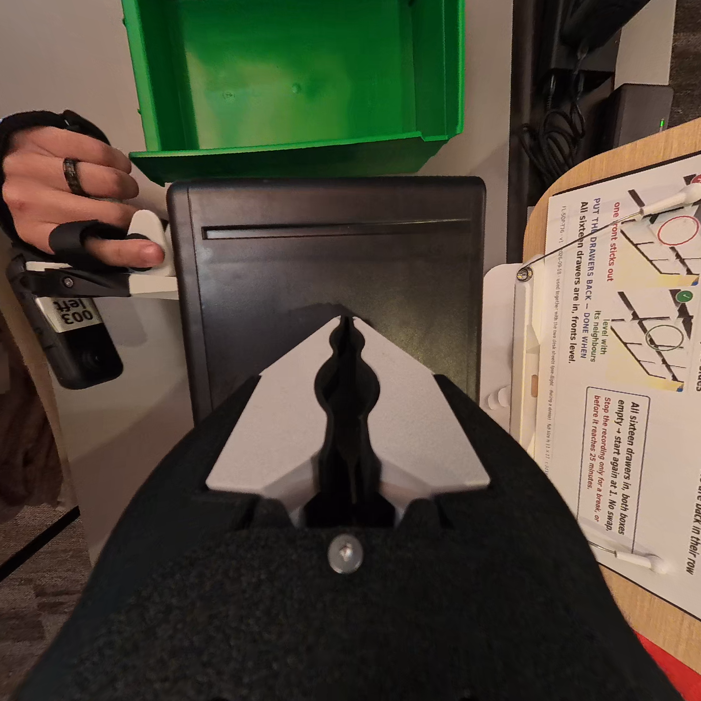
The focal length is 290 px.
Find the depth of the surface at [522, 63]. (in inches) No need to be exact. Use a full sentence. The camera is separated from the surface at [522, 63] by 13 inches.
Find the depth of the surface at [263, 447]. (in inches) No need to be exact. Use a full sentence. The camera is separated from the surface at [263, 447] by 3 inches.
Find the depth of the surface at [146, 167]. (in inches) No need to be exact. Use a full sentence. The camera is separated from the surface at [146, 167] by 10 inches.
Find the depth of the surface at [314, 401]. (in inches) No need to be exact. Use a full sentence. The camera is separated from the surface at [314, 401] by 3 inches.
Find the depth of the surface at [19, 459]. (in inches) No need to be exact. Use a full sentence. The camera is separated from the surface at [19, 459] by 16 inches.
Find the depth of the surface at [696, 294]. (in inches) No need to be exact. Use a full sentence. The camera is separated from the surface at [696, 294] by 7 inches.
